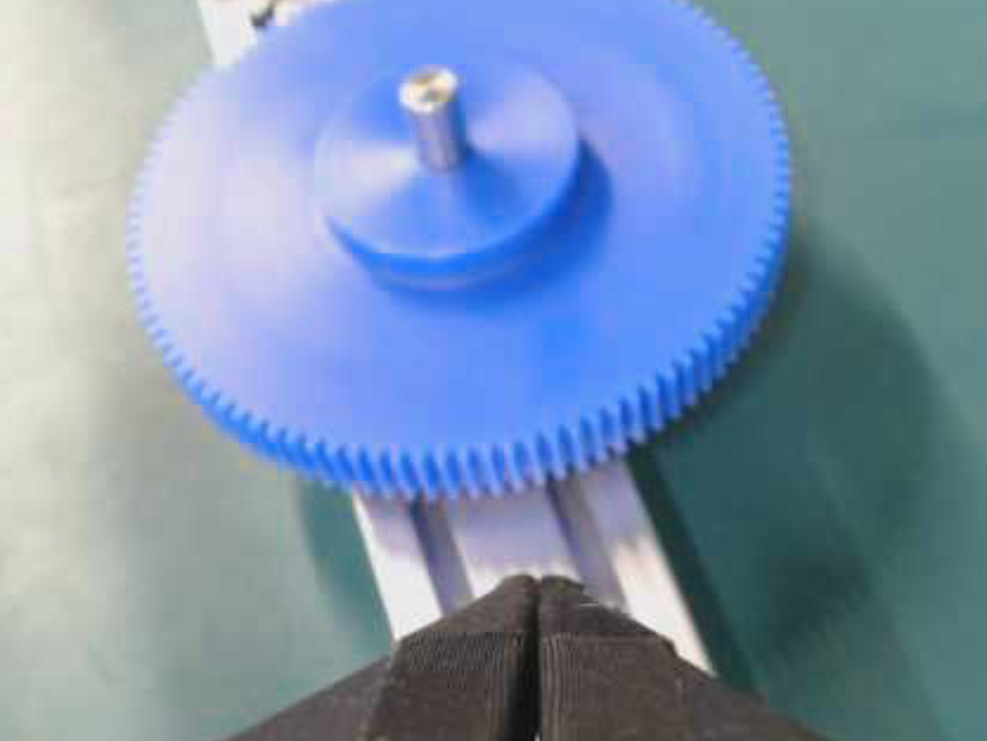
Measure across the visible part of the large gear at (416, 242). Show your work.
Real size: about 14.5 cm
Edges: (128, 242), (784, 242)
Apparent size = 784 - 128 = 656 px
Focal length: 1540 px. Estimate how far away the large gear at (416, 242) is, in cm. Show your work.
Depth = focal length * real size / apparent size = 1540 * 14.5 / 656 = 34.0 cm
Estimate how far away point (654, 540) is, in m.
0.318
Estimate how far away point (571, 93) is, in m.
0.348
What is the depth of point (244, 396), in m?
0.317
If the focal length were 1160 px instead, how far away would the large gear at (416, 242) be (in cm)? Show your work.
Depth = focal length * real size / apparent size = 1160 * 14.5 / 656 = 25.6 cm
